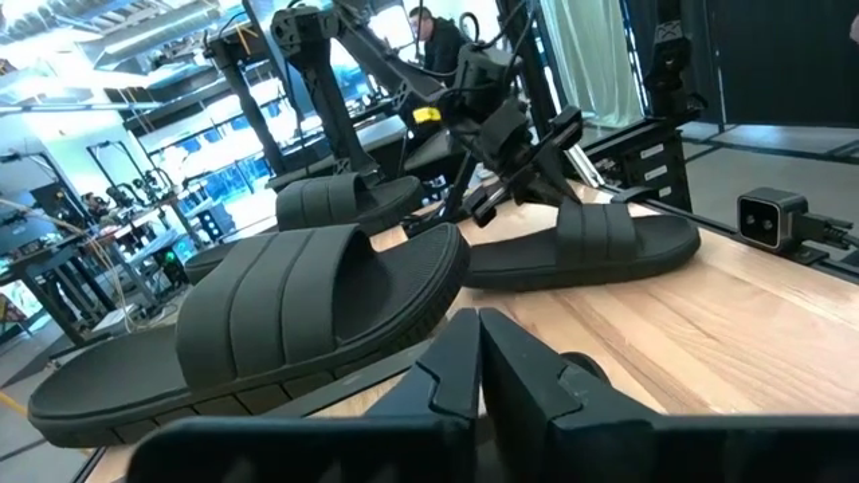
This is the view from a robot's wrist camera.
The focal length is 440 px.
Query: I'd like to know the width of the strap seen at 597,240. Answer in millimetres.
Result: Something like 76 mm.
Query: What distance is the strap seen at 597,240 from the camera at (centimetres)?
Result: Roughly 44.2 cm from the viewpoint.
